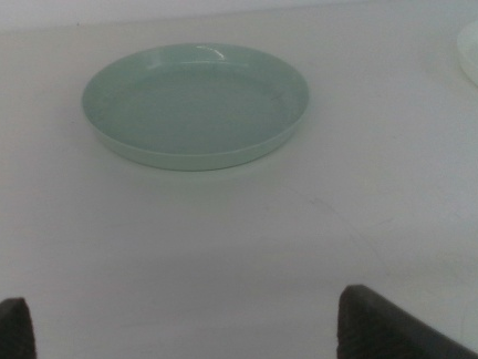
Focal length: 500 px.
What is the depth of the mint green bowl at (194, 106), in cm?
41.2
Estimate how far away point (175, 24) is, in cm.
58.0
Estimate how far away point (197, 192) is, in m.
0.345
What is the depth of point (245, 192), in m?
0.342
